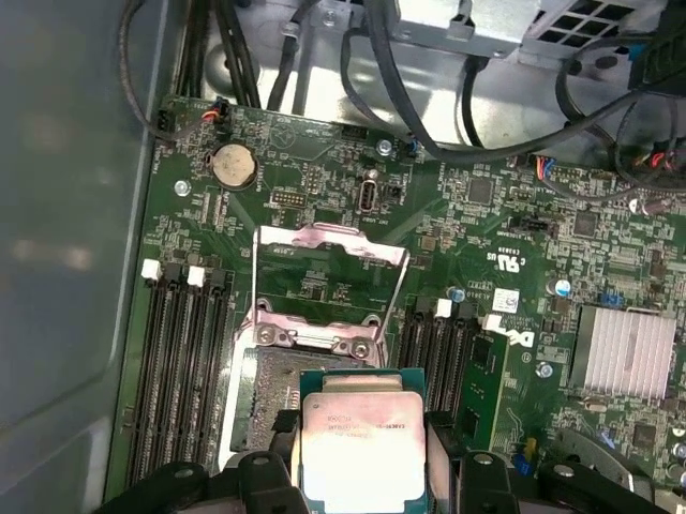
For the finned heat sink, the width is 4.9 cm.
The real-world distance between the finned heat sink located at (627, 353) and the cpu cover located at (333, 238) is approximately 15.9 cm.
